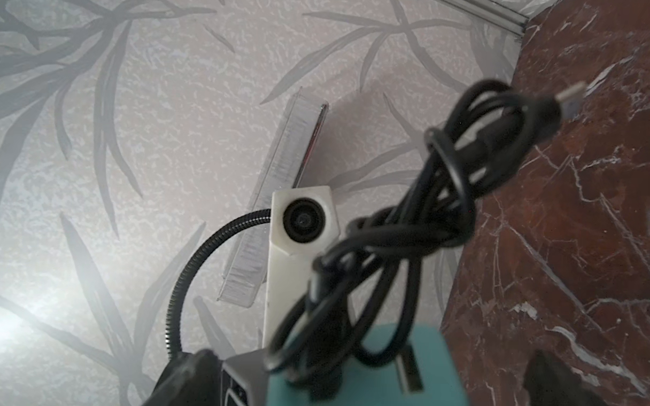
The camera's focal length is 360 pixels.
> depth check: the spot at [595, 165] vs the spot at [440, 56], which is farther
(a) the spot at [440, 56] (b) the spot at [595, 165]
a
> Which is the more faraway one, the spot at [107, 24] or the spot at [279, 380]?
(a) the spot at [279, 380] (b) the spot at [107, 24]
b
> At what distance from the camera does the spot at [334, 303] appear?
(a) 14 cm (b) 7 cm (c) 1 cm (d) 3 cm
b
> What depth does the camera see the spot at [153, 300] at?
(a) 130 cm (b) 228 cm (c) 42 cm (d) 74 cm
d
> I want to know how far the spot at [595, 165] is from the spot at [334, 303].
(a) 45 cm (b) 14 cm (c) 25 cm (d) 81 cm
a
